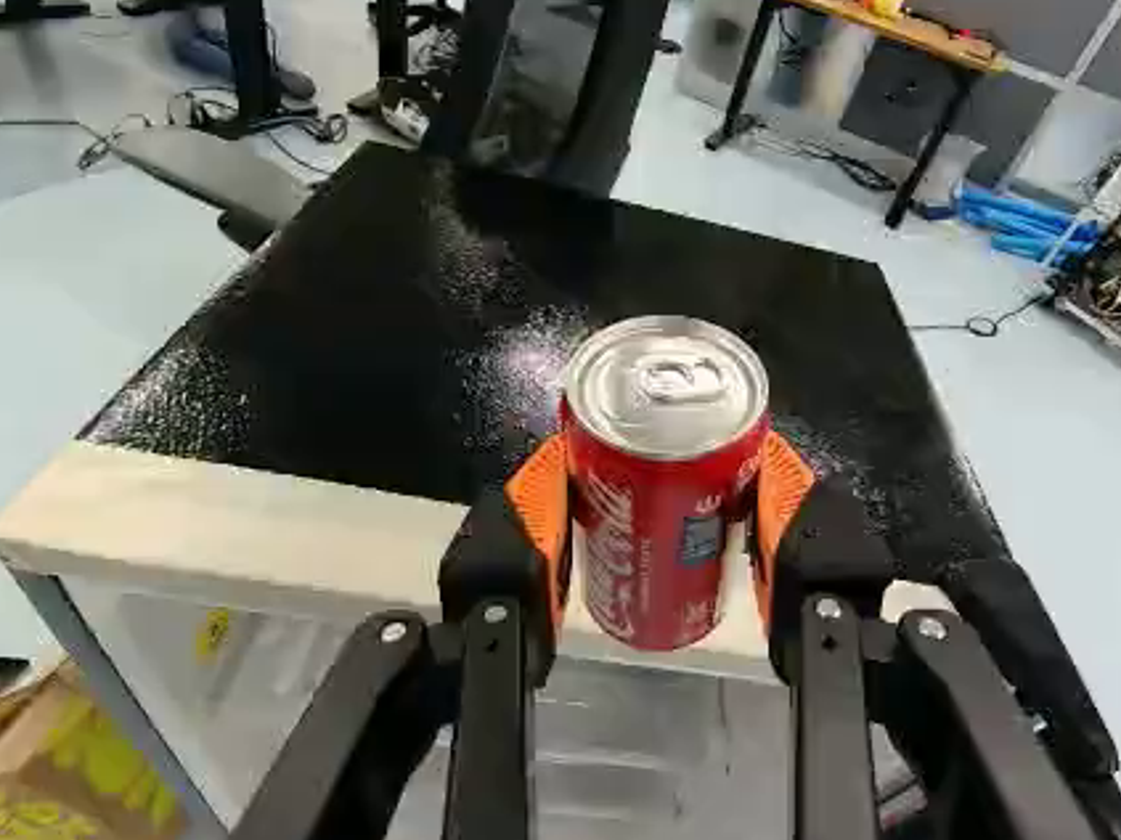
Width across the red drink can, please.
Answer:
4.7 centimetres
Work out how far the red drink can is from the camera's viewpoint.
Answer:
16.2 centimetres
